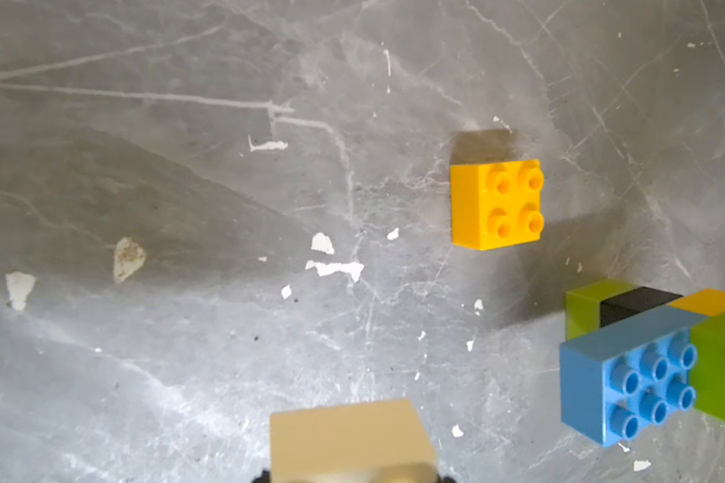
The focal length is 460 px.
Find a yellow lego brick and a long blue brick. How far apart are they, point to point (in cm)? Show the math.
Yellow lego brick: at (494, 191), depth ≈ 17.5 cm
Long blue brick: at (626, 386), depth ≈ 17.4 cm
Offset across the image ≈ 8.5 cm
Depth offset = 17.5 - 17.4 = 0.1 cm
Total distance = √(offset across the image² + depth offset²) = √(8.5² + 0.1²) = 8.5 cm
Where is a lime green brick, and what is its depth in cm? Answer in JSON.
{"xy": [581, 300], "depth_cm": 22.4}
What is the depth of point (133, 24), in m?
0.139
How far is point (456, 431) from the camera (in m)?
0.211
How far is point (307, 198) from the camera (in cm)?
16.8
